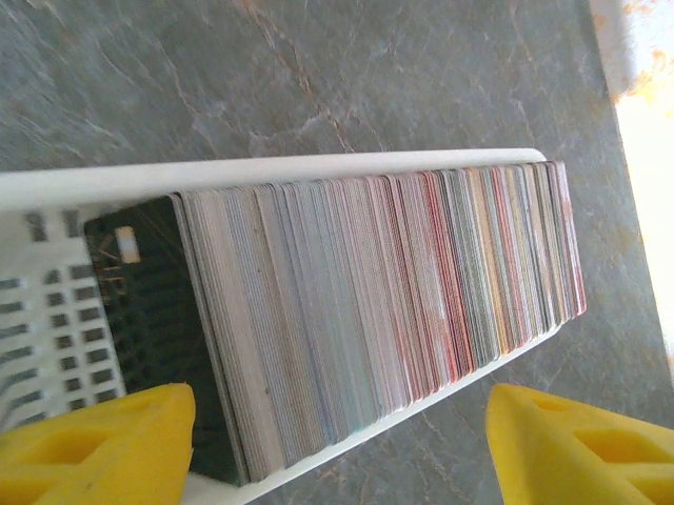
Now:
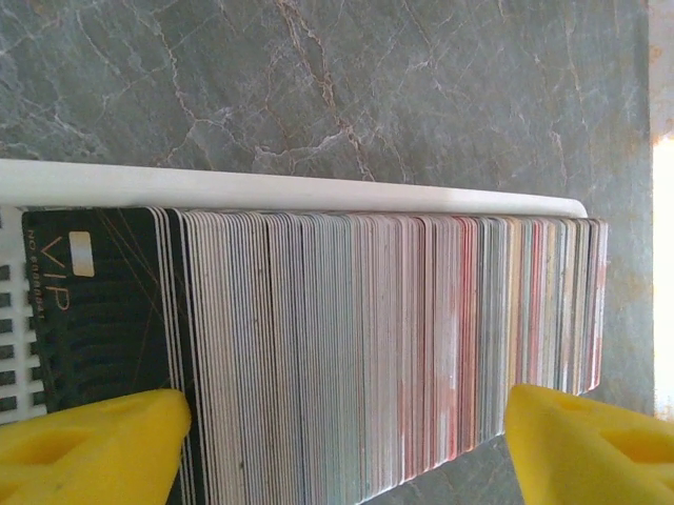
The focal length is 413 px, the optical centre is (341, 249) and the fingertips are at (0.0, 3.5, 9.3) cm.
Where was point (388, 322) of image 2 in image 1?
[372, 264]
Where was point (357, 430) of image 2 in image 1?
[362, 358]
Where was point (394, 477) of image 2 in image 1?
[403, 398]
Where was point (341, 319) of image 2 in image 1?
[331, 264]
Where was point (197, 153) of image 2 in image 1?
[202, 141]
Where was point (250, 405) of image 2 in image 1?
[267, 340]
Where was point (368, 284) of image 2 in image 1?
[348, 234]
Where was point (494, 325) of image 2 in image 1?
[470, 260]
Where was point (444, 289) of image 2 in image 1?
[418, 233]
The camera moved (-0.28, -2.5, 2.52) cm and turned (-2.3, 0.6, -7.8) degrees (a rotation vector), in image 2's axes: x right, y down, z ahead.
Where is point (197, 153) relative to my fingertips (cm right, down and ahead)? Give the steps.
Match in image 1: (202, 141)
Lens distortion: small
With the camera's turn undone = (202, 141) rotated by (2.3, -0.6, 7.8) degrees = (213, 104)
Parallax in y = 104 - 153 = -49 px
Pixels from centre = 104 - 249 = -145 px
Depth = (focal length × move down - pixels from centre × move ahead) / parallax = (413 × (-2.5) - (-145) × 2.52) / (-49) = (-1032.5 - (-365.4)) / (-49) = -667.1 / (-49) = 13.6 cm
Right of the camera = (x - centre x) × depth / focal length = (197 - 341) × 13.6 / 413 = -4.7 cm
Down from the camera = (y - centre y) × depth / focal length = (153 - 249) × 13.6 / 413 = -3.2 cm
From the fingertips = (right, down, depth) - fingertips = (-4.7, -3.2, 13.6) - (0.0, 3.5, 9.3) = (-4.7, -6.7, 4.3) cm
Between the fingers? no
